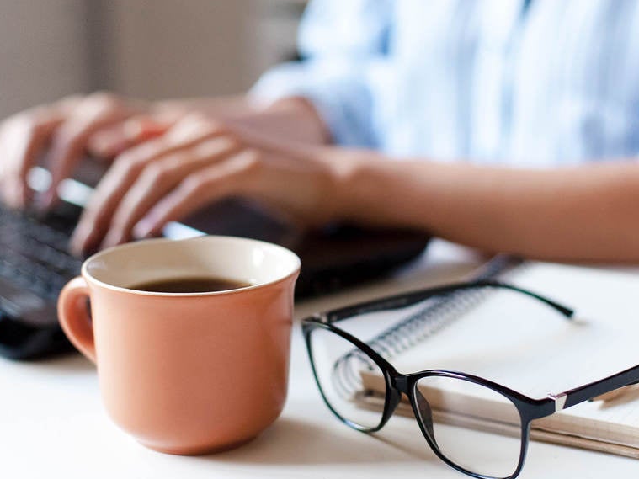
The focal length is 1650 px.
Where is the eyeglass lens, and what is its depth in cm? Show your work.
Position in the image: (456, 424)
Edge pixels: (417, 381), (519, 465)
Apparent size = sqrt((519 - 417)^2 + (465 - 381)^2) = 132 px
Physical size ≈ 5.4 cm
Depth = focal length * physical size / apparent size = 1650 * 5.4 / 132 = 67.5 cm
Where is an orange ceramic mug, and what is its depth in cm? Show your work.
Position in the image: (187, 338)
Edge pixels: (61, 294), (285, 375)
Apparent size = sqrt((285 - 61)^2 + (375 - 294)^2) = 238 px
Physical size ≈ 9.4 cm
Depth = focal length * physical size / apparent size = 1650 * 9.4 / 238 = 65.2 cm
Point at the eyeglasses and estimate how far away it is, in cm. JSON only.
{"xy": [447, 389], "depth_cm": 68.4}
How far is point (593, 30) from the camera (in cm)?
105.4
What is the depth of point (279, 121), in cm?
115.4
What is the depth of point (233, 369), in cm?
64.9
